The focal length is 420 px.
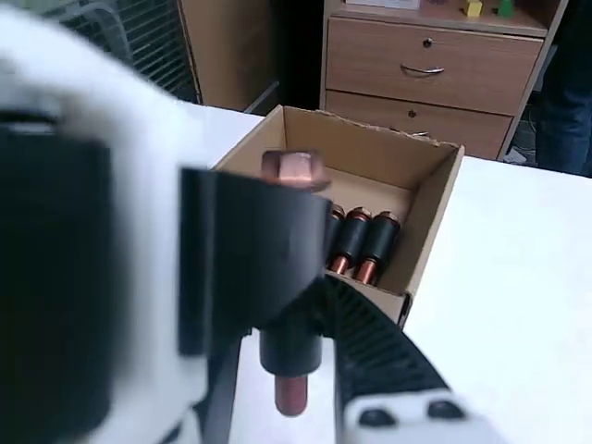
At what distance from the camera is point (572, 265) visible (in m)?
0.300

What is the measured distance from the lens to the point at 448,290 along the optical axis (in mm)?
283

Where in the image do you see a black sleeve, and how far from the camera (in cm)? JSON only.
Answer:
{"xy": [289, 351], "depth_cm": 12.6}

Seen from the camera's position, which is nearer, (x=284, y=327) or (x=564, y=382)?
(x=284, y=327)

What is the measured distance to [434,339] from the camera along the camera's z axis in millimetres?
254

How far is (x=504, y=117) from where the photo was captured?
1.231 metres

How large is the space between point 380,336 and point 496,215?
0.276 meters

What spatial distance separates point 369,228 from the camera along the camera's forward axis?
32.1 cm

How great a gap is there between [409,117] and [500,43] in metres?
0.321

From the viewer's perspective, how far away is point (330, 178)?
378 mm

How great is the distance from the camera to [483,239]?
0.319m

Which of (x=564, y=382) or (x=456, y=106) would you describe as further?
(x=456, y=106)

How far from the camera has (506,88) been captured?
1188 millimetres

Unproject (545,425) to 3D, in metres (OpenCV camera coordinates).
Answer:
(0.126, 0.105, 0.217)

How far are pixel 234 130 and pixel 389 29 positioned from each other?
95.6 cm

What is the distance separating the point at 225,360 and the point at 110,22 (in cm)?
110.2

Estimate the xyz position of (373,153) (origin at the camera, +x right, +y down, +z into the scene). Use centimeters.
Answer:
(6.0, -6.0, 36.3)
